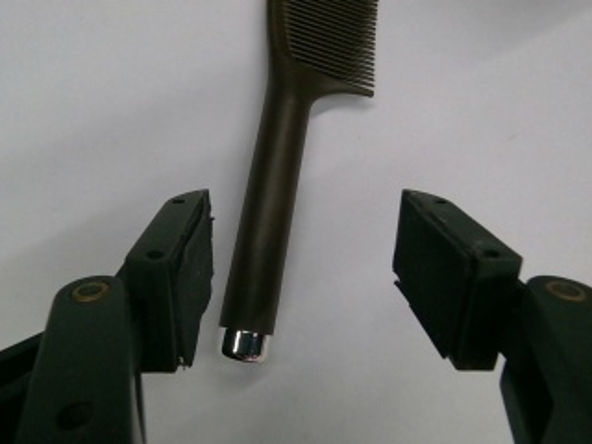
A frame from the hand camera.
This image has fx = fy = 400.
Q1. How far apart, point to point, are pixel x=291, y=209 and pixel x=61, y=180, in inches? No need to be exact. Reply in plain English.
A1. In the real scene, pixel x=291, y=209 and pixel x=61, y=180 are separated by 3 in, point to point.

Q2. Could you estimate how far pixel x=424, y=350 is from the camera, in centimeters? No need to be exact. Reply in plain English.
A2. Along the camera's viewing axis, pixel x=424, y=350 is 16 cm out.

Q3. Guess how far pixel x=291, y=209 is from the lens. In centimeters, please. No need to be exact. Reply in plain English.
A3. Looking through the camera, pixel x=291, y=209 is about 15 cm away.

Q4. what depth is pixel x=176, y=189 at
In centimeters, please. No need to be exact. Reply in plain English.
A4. The distance from the camera to pixel x=176, y=189 is 16 cm.

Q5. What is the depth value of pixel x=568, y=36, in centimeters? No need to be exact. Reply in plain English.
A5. Looking through the camera, pixel x=568, y=36 is about 21 cm away.

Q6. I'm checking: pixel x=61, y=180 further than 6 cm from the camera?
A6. Yes.

